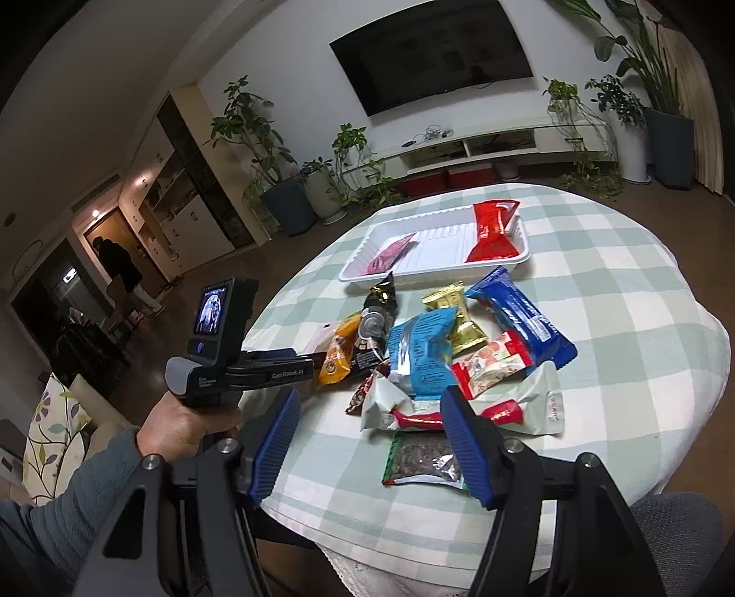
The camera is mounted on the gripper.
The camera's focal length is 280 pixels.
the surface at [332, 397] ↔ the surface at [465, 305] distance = 17 centimeters.
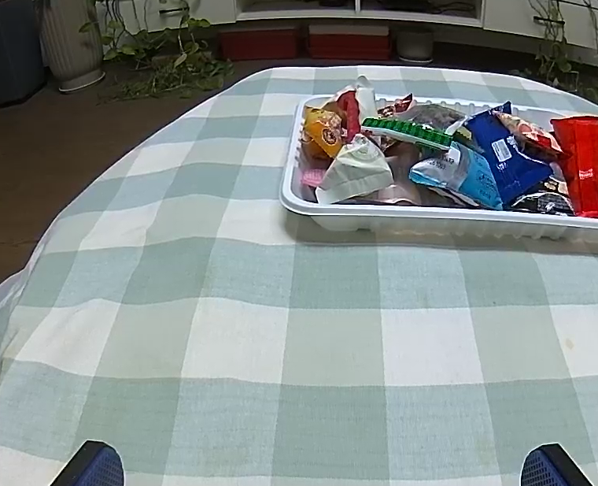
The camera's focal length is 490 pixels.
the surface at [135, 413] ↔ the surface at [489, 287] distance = 22 centimeters.
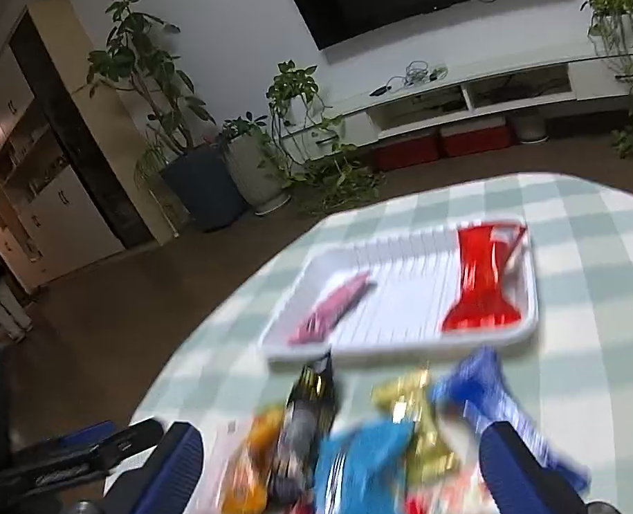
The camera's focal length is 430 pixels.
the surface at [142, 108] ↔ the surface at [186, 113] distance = 50 centimeters.
